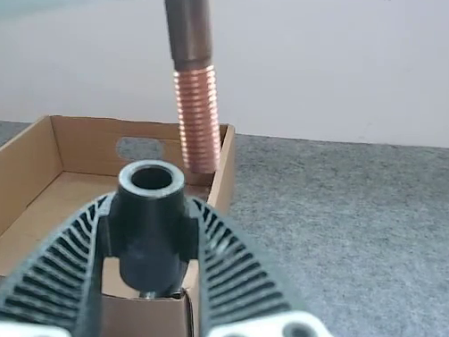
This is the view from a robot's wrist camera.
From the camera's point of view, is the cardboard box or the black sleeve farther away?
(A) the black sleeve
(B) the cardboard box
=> B
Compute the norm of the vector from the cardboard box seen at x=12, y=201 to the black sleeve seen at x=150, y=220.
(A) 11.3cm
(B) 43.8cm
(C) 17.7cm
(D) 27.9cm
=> D
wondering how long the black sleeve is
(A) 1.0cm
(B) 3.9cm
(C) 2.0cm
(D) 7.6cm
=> B
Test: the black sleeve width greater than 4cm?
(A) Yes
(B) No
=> B
